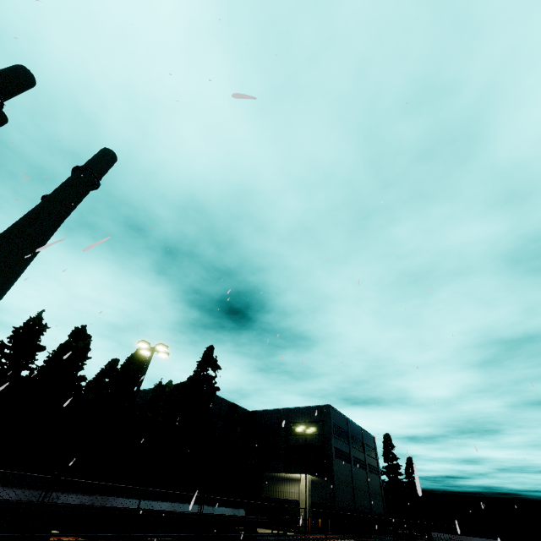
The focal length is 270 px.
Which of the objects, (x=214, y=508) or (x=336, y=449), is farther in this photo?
(x=336, y=449)

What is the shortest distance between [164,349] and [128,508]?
11.3m

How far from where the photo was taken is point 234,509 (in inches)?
482

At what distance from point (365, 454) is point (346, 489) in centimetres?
1262

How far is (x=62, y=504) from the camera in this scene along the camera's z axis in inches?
295

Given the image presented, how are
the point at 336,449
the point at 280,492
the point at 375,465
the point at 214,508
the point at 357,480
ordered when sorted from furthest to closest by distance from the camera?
1. the point at 375,465
2. the point at 357,480
3. the point at 336,449
4. the point at 280,492
5. the point at 214,508

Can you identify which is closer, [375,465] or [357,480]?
[357,480]

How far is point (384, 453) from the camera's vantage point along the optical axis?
70.6m

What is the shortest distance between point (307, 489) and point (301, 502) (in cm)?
147

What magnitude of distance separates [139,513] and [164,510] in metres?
1.02

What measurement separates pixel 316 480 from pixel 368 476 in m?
21.4

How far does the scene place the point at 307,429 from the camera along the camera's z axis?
115ft

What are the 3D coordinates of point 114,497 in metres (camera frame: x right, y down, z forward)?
(-4.99, 7.26, 8.66)

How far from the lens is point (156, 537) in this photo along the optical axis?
9273 millimetres

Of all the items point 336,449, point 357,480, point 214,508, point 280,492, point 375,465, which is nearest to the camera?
point 214,508

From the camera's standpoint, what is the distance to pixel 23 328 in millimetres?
33812

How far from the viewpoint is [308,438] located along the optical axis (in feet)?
140

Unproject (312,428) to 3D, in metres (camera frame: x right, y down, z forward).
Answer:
(5.23, 19.71, 33.81)

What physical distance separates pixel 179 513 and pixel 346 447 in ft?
143

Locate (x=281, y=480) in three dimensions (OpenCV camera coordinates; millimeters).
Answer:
(1430, 26330, 33906)

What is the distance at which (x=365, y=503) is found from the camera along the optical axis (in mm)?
44812

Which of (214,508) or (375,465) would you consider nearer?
(214,508)

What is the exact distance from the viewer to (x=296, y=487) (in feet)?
107
